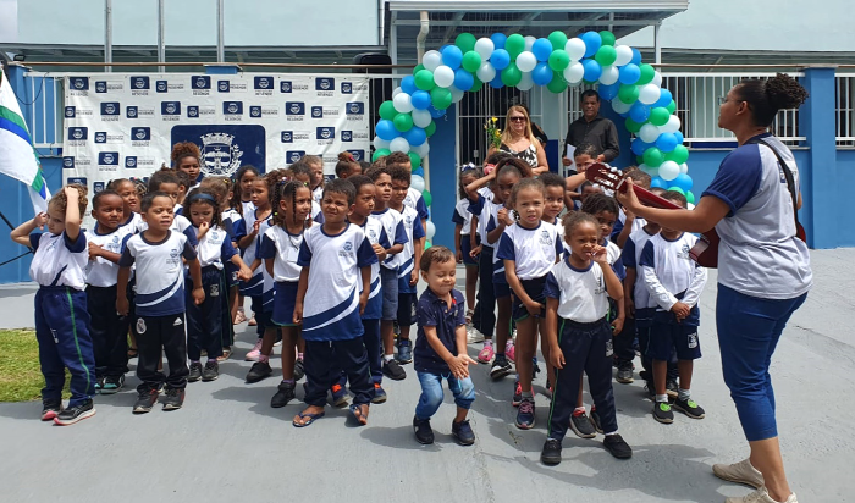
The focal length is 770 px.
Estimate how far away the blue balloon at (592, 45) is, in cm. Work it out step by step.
Edge pixels: (591, 30), (591, 57)
Actual span ≈ 29.9 cm
Span in pixels = 57 − 30 = 27 px
Depth = focal length × actual span / span in pixels = 770 × 29.9 / 27 = 852.7 cm
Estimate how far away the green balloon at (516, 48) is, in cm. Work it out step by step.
Edge pixels: (512, 33), (512, 60)
Actual span ≈ 29.9 cm
Span in pixels = 60 − 33 = 27 px
Depth = focal length × actual span / span in pixels = 770 × 29.9 / 27 = 852.7 cm
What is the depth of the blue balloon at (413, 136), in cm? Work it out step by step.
Edge pixels: (407, 141), (425, 129)
Actual span ≈ 24.7 cm
Span in pixels = √((425 − 407)² + (141 − 129)²) = 22 px
Depth = focal length × actual span / span in pixels = 770 × 24.7 / 22 = 864.5 cm
